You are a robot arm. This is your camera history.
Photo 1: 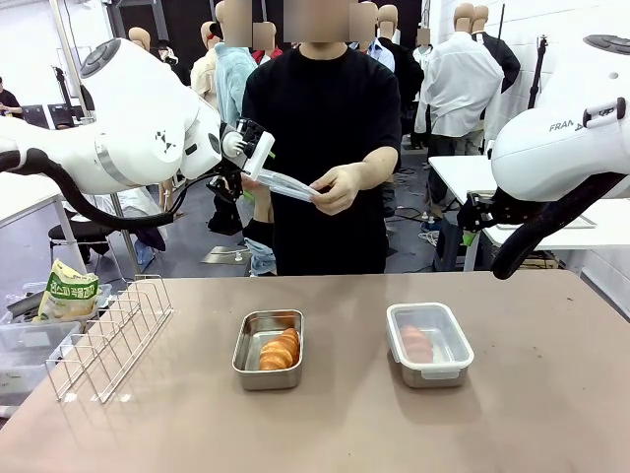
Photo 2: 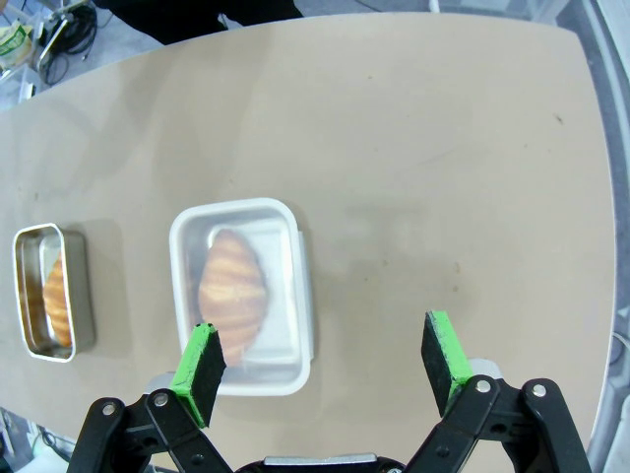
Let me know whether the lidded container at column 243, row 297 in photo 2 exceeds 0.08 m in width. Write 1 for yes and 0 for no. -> 1
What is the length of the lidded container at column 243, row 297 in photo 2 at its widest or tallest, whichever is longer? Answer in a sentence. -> Lengthwise, the lidded container at column 243, row 297 in photo 2 comes in at around 0.206 m.
